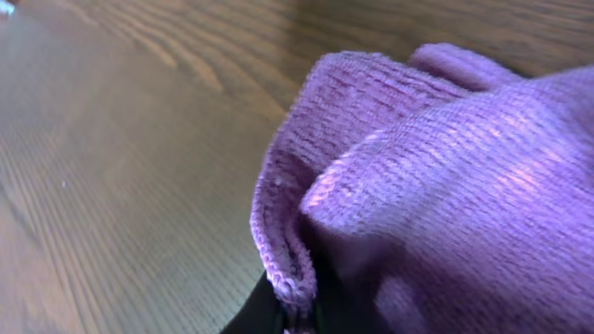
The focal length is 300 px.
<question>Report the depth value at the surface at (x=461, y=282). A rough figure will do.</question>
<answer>~11 centimetres</answer>
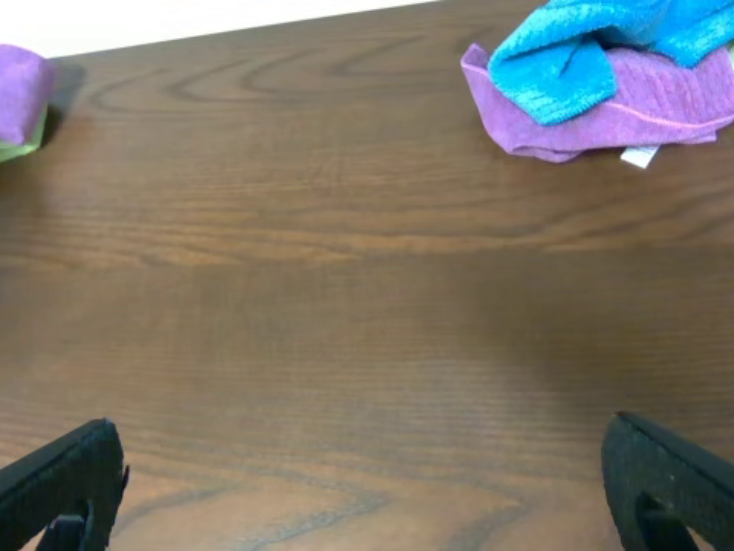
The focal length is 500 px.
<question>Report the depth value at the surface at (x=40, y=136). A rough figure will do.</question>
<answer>~57 centimetres</answer>
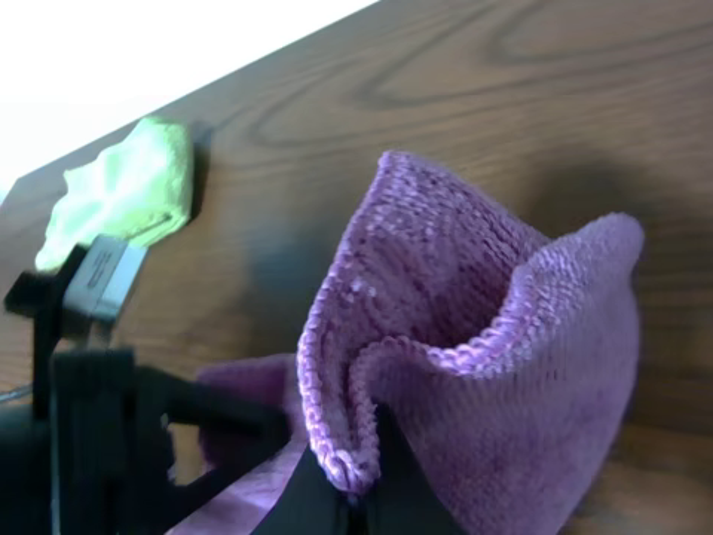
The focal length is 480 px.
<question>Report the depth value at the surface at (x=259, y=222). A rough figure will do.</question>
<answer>~34 centimetres</answer>
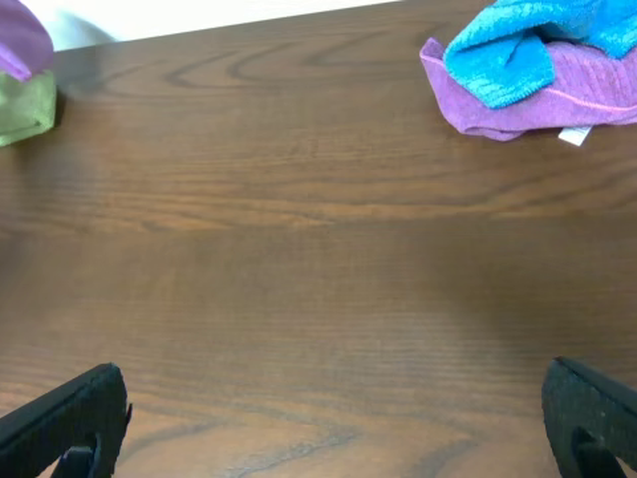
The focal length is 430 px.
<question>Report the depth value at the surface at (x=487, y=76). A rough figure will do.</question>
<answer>~37 centimetres</answer>
